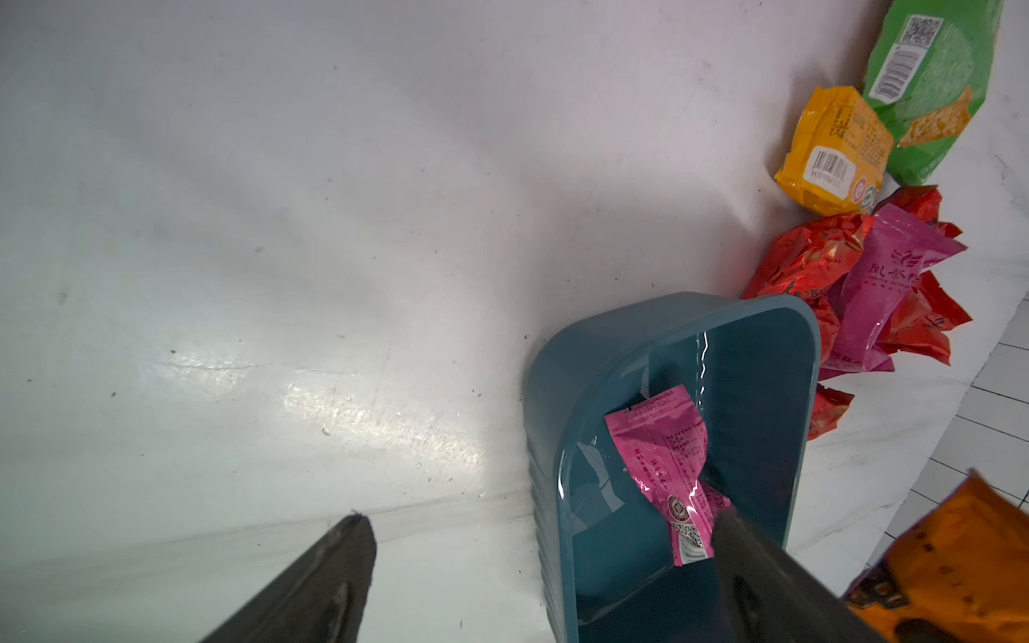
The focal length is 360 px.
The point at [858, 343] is 4cm above the table.
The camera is 16cm above the table.
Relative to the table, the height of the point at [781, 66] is 0cm.
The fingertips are 9cm off the table.
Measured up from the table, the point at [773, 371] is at 5cm.
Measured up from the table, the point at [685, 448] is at 4cm.
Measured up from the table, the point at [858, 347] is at 4cm.
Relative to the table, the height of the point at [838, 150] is 3cm.
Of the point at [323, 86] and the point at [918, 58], the point at [918, 58] is higher.
